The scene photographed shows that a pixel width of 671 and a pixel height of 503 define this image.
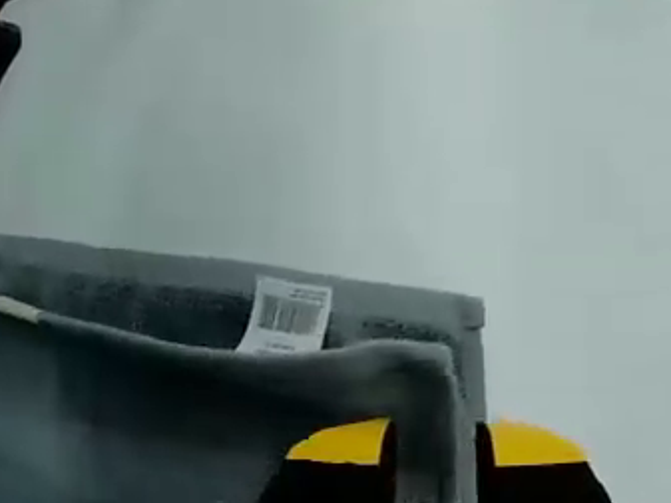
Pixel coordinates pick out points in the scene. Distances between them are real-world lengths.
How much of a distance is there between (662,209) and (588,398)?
0.112 meters

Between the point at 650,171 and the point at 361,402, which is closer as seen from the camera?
the point at 361,402

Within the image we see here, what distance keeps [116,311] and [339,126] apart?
13.5cm

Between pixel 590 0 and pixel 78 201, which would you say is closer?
pixel 78 201

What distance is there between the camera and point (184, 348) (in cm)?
14.9

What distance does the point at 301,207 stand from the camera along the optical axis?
18.1 centimetres

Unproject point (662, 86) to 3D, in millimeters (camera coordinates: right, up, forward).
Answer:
(215, 114, 203)

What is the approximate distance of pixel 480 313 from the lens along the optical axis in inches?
6.25

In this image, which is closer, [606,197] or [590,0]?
[606,197]

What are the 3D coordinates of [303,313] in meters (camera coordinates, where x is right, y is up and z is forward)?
(-0.013, -0.024, 0.163)

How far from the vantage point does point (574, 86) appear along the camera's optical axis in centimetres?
20.2

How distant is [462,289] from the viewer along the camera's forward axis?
16.4cm

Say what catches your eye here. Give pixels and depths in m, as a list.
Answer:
- white label (289, 315): 0.163 m

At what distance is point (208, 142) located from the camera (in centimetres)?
19.8

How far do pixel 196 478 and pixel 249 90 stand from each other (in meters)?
0.184

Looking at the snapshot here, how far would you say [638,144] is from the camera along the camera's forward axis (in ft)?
0.611

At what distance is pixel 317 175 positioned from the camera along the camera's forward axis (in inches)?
7.36

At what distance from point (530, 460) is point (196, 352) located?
0.384 feet
